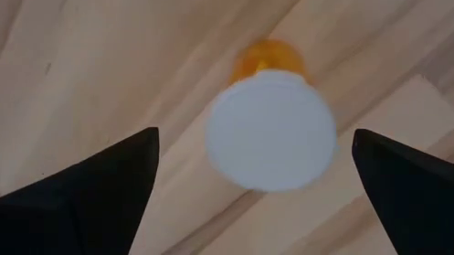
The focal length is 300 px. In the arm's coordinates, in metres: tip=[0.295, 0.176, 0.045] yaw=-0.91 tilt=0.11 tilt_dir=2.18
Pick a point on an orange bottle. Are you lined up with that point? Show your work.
Orange bottle: pixel (271, 123)
Spot straight below the gripper: (263, 145)
Gap right in the image ≈ 0.002 m
Gap up in the image ≈ 0.012 m
Image right, in the arm's axes = (cos(yaw), sin(yaw)) = (cos(-0.91), sin(-0.91)) = (0.614, -0.790)
Image up, in the arm's axes = (-sin(yaw), cos(yaw)) = (0.790, 0.614)
Move = gap right * image right + gap up * image up = 0.002 * (0.614, -0.790) + 0.012 * (0.790, 0.614) = (0.011, 0.006) m
Goal = tip + move = (0.295, 0.176) + (0.011, 0.006) = (0.306, 0.182) m
Distance to move = sqrt(0.011^2 + 0.006^2) = 0.013 m
Lined up (within 0.02 m)? 0.013 < 0.02, so yes
